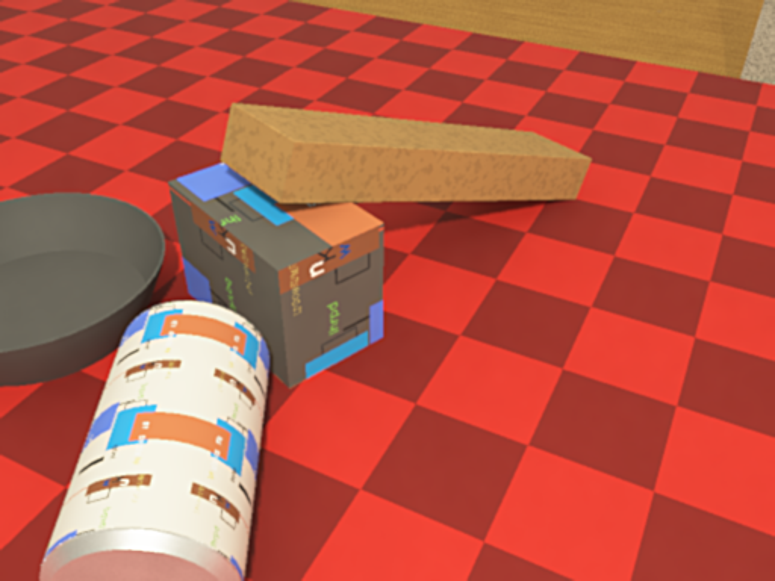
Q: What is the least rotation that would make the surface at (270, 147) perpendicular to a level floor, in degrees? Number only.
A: 20
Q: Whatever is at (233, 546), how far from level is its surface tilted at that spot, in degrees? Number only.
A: 71
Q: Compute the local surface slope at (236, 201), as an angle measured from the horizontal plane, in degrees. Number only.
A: 0
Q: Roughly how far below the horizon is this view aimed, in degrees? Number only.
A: 38
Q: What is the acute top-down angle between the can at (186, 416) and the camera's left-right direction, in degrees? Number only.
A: 88
